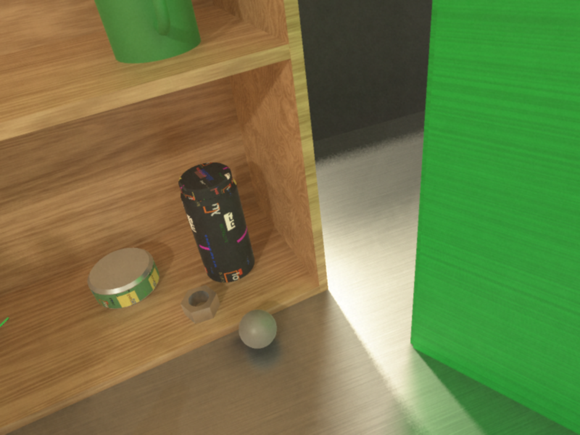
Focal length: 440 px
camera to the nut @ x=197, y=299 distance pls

approximately 546 mm

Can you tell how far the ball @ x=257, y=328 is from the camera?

approximately 475 mm

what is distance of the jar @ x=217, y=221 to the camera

approximately 505 mm

